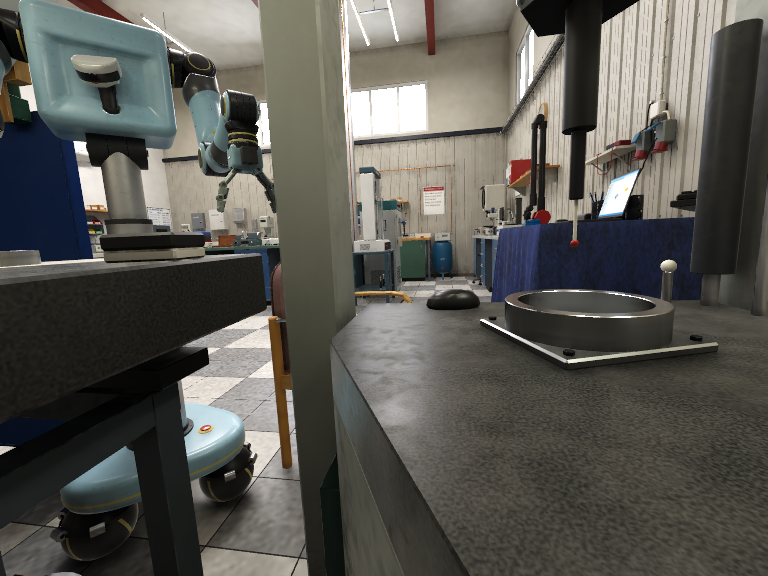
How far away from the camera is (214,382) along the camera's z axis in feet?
7.34

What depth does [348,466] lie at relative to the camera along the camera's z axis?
437 mm

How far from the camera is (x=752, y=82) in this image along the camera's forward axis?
0.54 metres

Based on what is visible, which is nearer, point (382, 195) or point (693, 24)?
point (693, 24)

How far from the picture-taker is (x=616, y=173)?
8.585 feet

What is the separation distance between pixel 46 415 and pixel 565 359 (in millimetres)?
775

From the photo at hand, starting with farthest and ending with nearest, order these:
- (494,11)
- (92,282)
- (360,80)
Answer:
(360,80), (494,11), (92,282)

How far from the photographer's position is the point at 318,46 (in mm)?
599

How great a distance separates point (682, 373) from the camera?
13.42 inches

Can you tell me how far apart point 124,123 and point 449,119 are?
22.619ft

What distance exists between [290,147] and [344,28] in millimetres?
5168

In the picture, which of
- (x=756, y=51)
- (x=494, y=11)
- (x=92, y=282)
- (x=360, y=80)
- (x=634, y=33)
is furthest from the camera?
(x=360, y=80)

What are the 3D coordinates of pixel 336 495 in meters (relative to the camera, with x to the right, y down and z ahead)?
(-0.077, 0.335, 0.546)

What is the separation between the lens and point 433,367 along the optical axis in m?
0.38

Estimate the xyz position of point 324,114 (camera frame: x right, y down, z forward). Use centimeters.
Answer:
(-10.9, -31.7, 61.7)

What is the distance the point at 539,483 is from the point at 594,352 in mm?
230

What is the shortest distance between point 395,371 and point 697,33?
8.472 feet

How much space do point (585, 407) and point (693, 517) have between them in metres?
0.11

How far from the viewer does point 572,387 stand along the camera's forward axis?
1.053 ft

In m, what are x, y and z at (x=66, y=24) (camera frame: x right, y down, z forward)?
(-0.817, -0.678, 0.870)

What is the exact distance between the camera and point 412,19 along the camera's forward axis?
6.00 metres

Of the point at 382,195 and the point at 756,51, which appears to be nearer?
the point at 756,51
